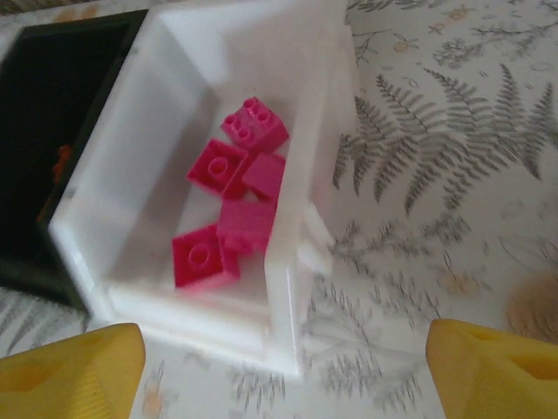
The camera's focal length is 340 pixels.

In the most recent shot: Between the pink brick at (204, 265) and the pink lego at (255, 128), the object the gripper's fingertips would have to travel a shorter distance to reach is the pink brick.
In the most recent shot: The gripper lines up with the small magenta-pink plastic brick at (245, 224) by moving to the left.
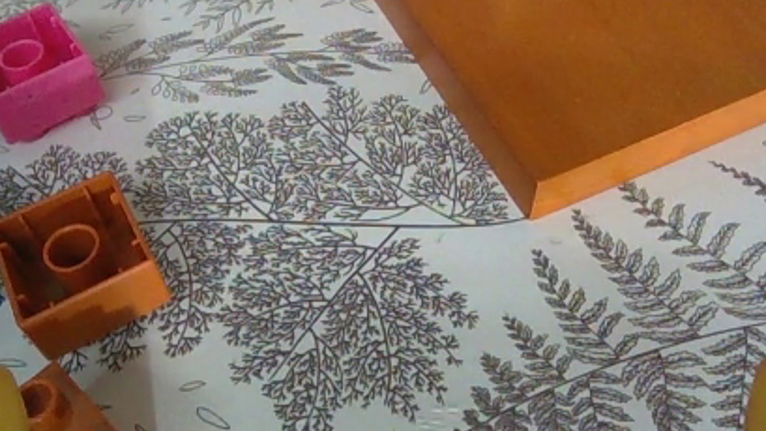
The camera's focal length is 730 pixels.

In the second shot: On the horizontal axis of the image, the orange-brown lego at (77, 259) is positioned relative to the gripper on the left.
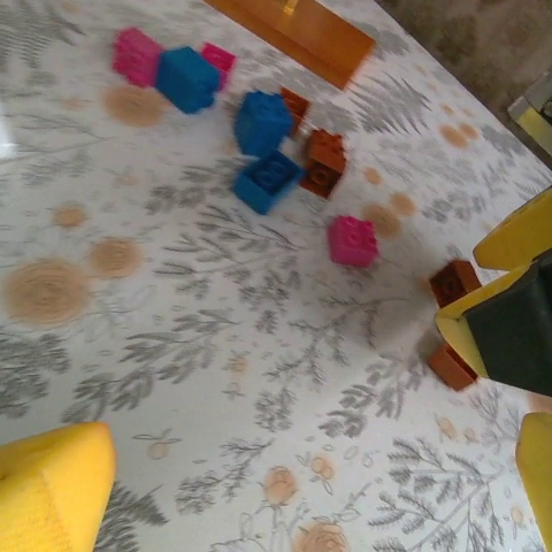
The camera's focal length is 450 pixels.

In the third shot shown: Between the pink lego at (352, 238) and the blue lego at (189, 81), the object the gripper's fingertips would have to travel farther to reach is the blue lego.
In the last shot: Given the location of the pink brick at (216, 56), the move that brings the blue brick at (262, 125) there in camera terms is 1.7 inches left, 2.9 inches up and 1.6 inches forward.
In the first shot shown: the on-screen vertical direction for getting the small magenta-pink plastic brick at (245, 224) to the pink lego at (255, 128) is up
